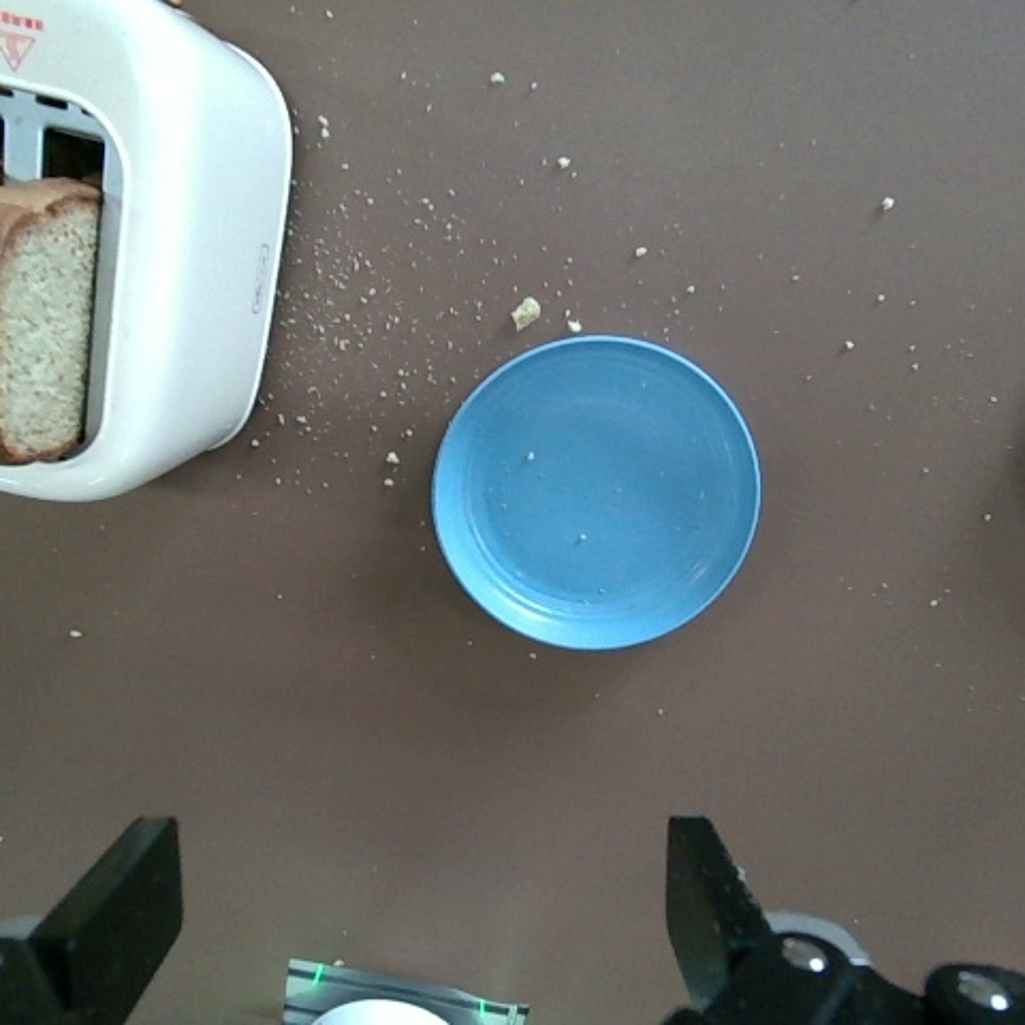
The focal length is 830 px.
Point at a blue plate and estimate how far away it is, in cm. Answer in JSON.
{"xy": [596, 479], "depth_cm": 51.6}
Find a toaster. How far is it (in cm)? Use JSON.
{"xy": [118, 90], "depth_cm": 31.9}
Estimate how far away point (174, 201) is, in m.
0.340
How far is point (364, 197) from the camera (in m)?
0.477
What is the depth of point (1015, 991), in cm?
9.2
